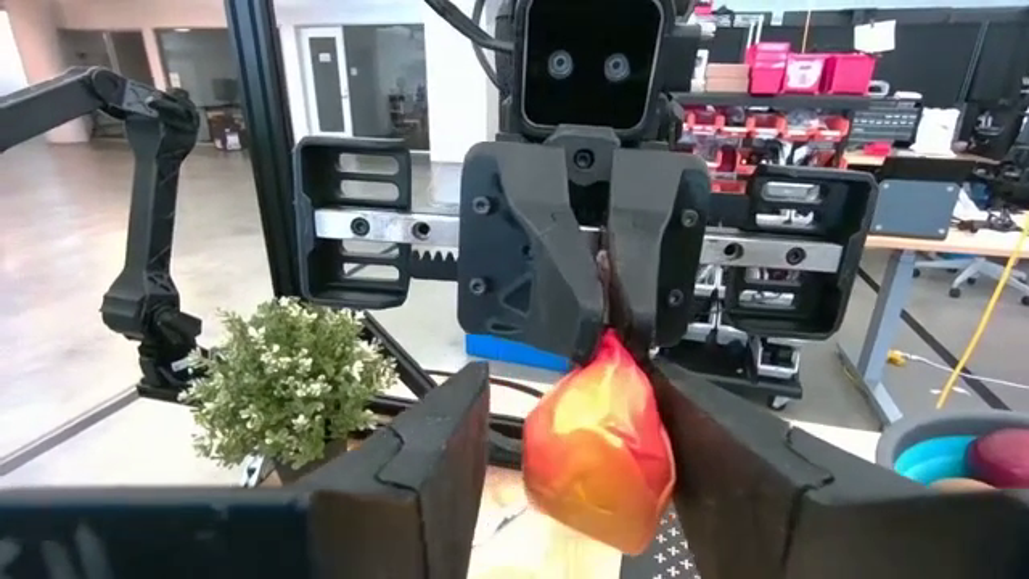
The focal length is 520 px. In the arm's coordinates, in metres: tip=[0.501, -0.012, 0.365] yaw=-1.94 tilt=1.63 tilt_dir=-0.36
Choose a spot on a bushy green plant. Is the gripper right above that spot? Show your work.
Bushy green plant: at (286, 386)
Going straight down, the gripper lands at: (567, 380)
Gap right in the picture ≈ -0.211 m
Gap up in the picture ≈ 0.312 m
Picture right, in the arm's axes = (cos(yaw), sin(yaw)) = (cos(-1.94), sin(-1.94)) = (-0.361, -0.933)
Picture up, in the arm's axes = (-sin(yaw), cos(yaw)) = (0.933, -0.361)
Move = gap right × picture right + gap up × picture up = -0.211 × (-0.361, -0.933) + 0.312 × (0.933, -0.361) = (0.367, 0.084) m
Target = tip + move = (0.501, -0.012) + (0.367, 0.084) = (0.868, 0.072) m
Length of the move = √(0.367² + 0.084²) = 0.376 m
Lined up (within 0.02 m)? 0.376 ≥ 0.02, so no
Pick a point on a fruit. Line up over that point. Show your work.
Fruit: at (999, 451)
Going straight down, the gripper lands at: (567, 380)
Gap right in the picture ≈ 0.278 m
Gap up in the picture ≈ 0.165 m (measured in the arm's xy plane; from this camera angle, the point appears below the landing spot)
Picture right, in the arm's axes = (cos(yaw), sin(yaw)) = (cos(-1.94), sin(-1.94)) = (-0.361, -0.933)
Picture up, in the arm's axes = (-sin(yaw), cos(yaw)) = (0.933, -0.361)
Move = gap right × picture right + gap up × picture up = 0.278 × (-0.361, -0.933) + 0.165 × (0.933, -0.361) = (0.054, -0.319) m
Target = tip + move = (0.501, -0.012) + (0.054, -0.319) = (0.555, -0.331) m
Length of the move = √(0.054² + (-0.319)²) = 0.324 m
Lined up before the move (within 0.02 m)? 0.324 ≥ 0.02, so no
